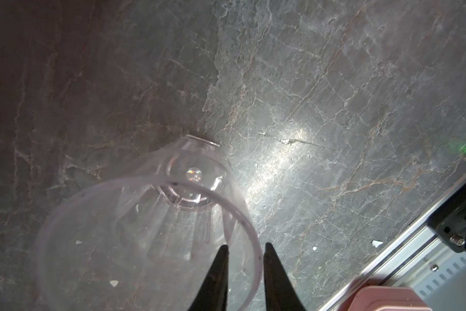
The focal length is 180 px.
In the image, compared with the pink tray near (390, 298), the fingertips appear higher.
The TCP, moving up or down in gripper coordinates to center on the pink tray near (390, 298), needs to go 0.148 meters down.
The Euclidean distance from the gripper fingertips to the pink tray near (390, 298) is 0.232 meters.
